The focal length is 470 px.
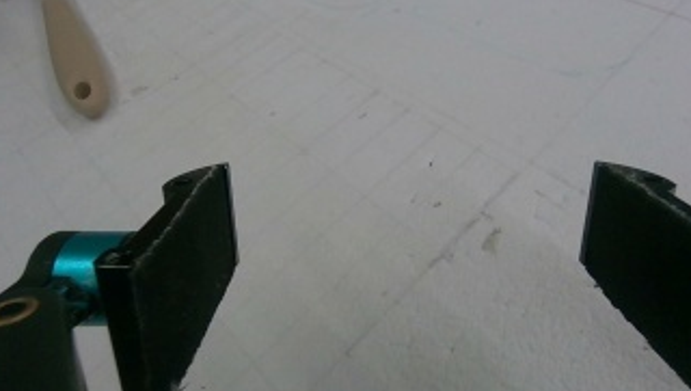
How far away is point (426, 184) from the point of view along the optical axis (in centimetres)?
18.7

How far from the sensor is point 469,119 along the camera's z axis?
8.01 inches

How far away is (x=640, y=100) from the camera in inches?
7.67

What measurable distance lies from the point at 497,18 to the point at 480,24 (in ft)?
0.03

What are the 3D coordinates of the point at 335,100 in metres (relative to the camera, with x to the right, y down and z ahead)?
(-0.005, -0.046, 0.224)

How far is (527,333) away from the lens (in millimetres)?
147

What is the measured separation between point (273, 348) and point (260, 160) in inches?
3.31

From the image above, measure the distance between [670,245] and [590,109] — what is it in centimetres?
13.9

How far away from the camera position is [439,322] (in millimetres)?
153

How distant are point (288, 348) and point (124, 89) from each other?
7.01 inches

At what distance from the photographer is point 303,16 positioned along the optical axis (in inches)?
10.67

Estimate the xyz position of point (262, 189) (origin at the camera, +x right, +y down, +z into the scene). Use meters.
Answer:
(-0.035, -0.003, 0.198)

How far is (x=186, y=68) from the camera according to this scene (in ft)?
0.85

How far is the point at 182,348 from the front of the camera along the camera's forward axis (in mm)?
78

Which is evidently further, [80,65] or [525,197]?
[80,65]

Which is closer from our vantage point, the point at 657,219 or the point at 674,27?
the point at 657,219

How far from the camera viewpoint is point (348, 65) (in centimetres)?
23.8

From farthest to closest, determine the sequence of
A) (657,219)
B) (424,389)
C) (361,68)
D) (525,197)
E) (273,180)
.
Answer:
(361,68) > (273,180) > (525,197) > (424,389) > (657,219)

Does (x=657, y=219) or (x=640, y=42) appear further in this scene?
(x=640, y=42)

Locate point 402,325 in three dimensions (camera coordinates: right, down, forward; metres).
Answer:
(0.019, 0.042, 0.155)

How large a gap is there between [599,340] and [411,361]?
0.06m

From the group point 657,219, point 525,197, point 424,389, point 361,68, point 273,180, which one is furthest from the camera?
point 361,68

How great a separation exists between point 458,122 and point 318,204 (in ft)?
0.23
